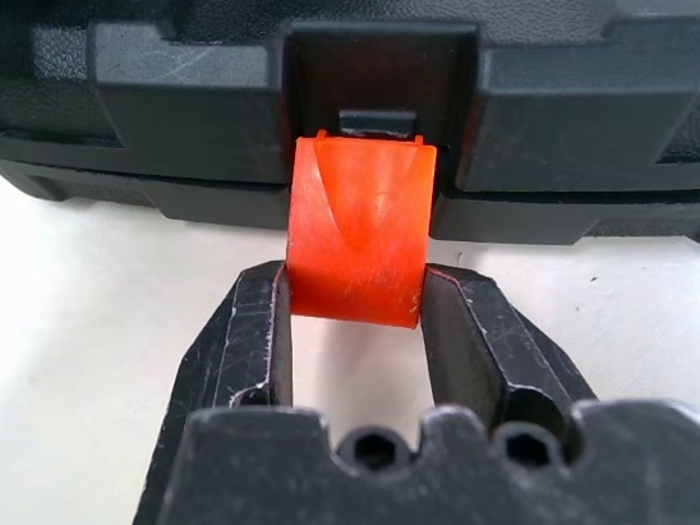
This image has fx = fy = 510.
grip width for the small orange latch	27 mm
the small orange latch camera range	97 mm
